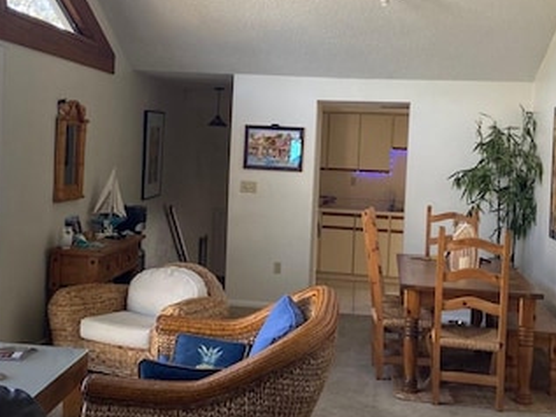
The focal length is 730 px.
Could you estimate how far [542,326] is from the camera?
4.90 m

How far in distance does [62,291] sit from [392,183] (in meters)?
5.26

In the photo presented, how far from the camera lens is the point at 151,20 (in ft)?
20.1

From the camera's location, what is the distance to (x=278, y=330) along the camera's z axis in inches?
121

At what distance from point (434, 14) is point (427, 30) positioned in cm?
25

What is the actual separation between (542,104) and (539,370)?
2.26 meters

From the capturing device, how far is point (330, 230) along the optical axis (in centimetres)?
865

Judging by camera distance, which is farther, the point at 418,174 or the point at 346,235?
the point at 346,235

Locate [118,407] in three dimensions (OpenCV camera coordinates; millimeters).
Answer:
(-620, 770, 2828)

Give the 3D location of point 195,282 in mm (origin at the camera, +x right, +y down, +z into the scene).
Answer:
(-552, 493, 4859)

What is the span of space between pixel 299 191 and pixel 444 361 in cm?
222

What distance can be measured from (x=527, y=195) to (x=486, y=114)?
0.89 meters

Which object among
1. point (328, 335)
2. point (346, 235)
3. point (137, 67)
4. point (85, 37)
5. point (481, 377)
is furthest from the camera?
point (346, 235)

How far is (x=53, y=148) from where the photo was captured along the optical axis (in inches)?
202

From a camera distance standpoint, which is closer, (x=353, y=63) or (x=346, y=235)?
(x=353, y=63)

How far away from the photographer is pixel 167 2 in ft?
19.2

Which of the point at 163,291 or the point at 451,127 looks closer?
the point at 163,291

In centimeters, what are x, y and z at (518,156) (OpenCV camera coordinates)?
(207, -45, 649)

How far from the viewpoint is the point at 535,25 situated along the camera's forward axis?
5.89 meters

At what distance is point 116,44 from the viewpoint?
6412 mm

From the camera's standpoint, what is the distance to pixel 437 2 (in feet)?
18.5

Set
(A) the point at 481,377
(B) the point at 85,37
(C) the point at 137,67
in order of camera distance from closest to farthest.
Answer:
1. (A) the point at 481,377
2. (B) the point at 85,37
3. (C) the point at 137,67

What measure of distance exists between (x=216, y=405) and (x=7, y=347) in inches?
50.6
